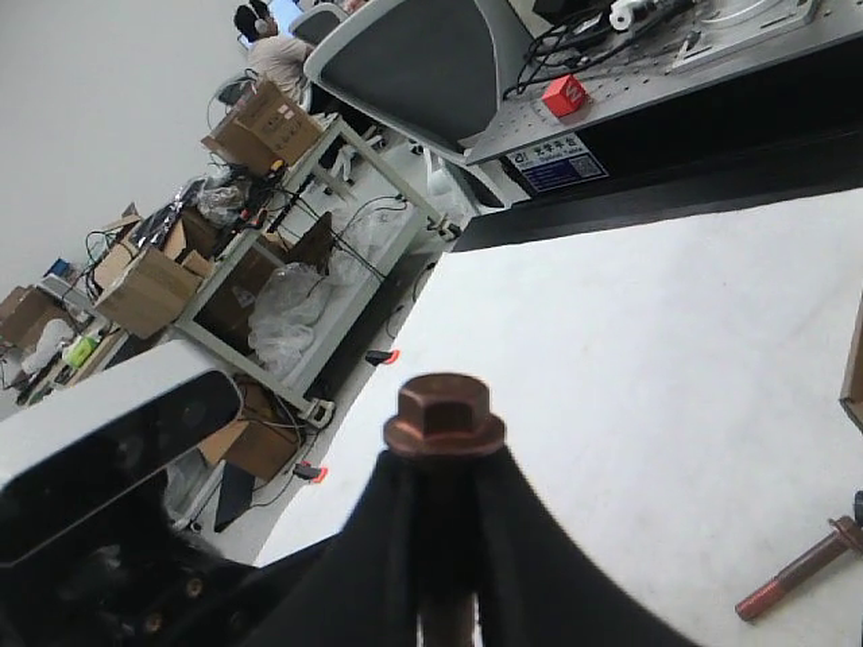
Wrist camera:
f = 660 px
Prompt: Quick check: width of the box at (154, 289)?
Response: 16.3 cm

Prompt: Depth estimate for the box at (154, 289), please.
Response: 169.2 cm

